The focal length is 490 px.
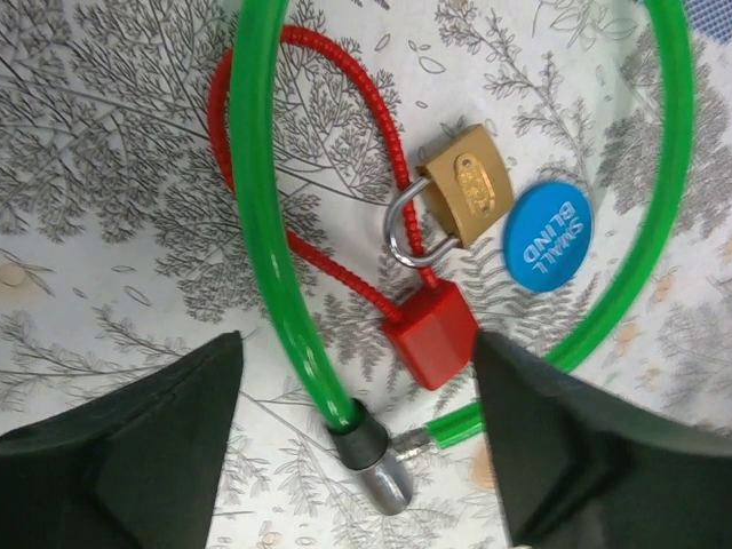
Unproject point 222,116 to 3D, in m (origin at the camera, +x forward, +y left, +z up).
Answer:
(0.148, 0.043, 0.048)

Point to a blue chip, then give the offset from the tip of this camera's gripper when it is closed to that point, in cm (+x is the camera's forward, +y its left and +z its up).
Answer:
(549,238), offset (6.8, -8.3, 3.6)

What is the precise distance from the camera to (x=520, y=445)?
0.11 metres

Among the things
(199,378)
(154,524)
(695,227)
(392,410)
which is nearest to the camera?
(154,524)

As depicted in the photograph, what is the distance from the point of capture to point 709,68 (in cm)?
24.3

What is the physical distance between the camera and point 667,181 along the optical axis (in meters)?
0.20

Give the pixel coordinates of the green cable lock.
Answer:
[259,228]

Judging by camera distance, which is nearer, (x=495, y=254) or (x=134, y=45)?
(x=134, y=45)

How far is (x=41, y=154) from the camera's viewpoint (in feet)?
0.45

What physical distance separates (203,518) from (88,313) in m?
0.08

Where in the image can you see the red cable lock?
[434, 334]

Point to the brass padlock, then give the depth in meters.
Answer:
(464, 189), 0.182 meters

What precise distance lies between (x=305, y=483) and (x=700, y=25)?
0.912 ft

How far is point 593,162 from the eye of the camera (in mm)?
225

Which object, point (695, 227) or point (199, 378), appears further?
point (695, 227)

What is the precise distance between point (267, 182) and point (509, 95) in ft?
0.37

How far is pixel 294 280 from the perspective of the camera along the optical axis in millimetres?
146

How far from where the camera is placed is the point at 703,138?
25.5 centimetres

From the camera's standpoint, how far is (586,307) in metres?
0.25

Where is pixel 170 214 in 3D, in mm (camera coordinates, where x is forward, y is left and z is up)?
(154, 61, 19)
